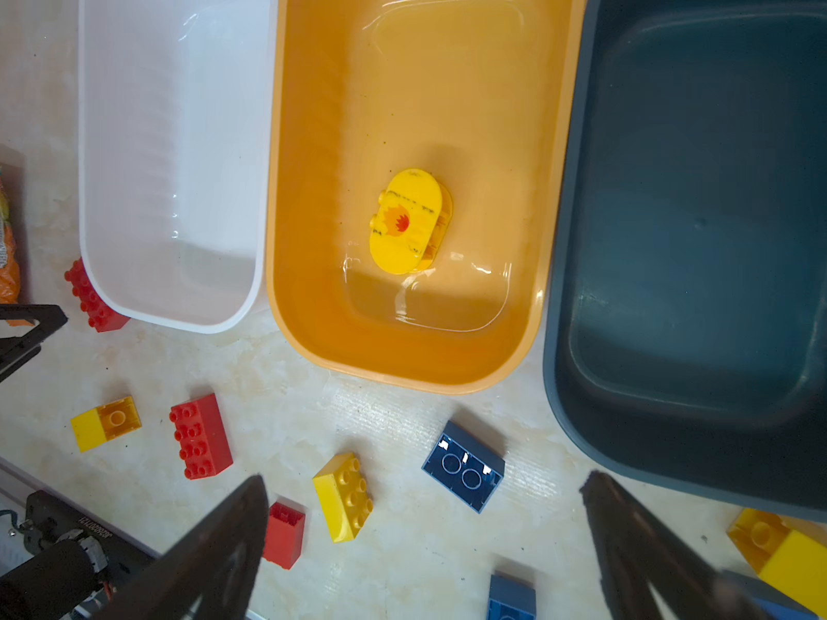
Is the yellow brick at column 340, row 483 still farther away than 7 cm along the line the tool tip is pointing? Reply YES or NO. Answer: YES
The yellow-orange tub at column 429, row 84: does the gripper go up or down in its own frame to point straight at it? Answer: Up
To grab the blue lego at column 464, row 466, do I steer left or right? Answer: Right
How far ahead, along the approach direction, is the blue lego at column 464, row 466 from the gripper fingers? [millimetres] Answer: Approximately 102 mm
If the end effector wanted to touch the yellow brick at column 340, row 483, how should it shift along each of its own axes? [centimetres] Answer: 6.1 cm left, then 14.5 cm down, then 11.1 cm forward
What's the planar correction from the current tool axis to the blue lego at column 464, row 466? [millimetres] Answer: 29 mm right, then 117 mm down
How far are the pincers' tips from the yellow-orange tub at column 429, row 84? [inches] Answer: Approximately 9.4 in
